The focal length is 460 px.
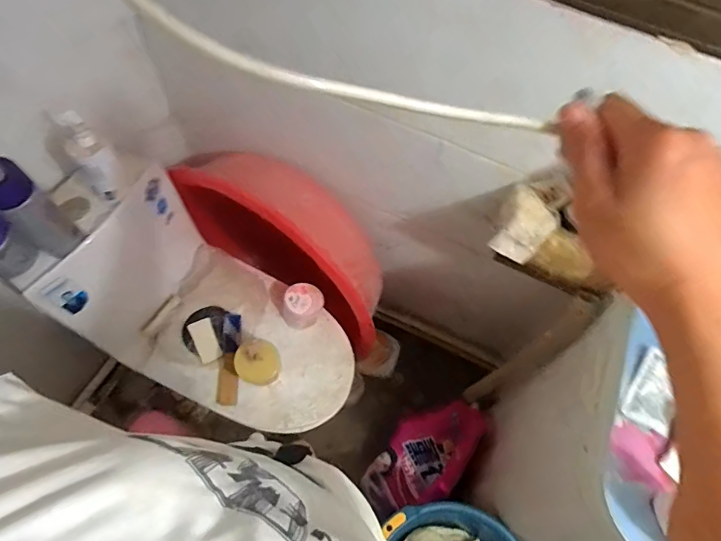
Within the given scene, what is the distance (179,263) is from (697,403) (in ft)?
3.690

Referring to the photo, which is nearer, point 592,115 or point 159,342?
point 592,115

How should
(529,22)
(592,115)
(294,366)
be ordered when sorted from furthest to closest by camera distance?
(294,366) → (529,22) → (592,115)

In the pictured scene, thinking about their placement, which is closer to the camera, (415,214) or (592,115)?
(592,115)

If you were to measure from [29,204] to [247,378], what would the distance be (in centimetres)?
55.1

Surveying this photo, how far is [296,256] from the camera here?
1257 millimetres

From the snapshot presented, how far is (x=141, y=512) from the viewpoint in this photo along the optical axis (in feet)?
0.807

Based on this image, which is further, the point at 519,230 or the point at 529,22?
the point at 519,230

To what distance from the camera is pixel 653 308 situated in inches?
9.02

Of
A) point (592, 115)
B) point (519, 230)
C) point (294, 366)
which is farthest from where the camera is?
point (294, 366)

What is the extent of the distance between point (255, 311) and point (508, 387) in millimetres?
698

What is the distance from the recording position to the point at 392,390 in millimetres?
1582

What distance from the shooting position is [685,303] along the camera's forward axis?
219mm

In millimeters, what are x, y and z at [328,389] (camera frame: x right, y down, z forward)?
(-78, 288, 1113)

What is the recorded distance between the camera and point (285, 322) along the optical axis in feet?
3.713

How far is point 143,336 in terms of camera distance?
1114 millimetres

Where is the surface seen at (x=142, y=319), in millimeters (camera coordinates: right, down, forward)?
(-529, 120, 1121)

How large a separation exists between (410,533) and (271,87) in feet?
3.727

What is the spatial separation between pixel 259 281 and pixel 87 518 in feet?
3.221

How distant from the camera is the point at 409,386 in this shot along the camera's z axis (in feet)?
5.150

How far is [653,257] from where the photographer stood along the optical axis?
22.5 cm

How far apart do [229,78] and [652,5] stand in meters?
0.895

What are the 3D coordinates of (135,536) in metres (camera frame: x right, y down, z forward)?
(-0.116, 0.137, 0.237)
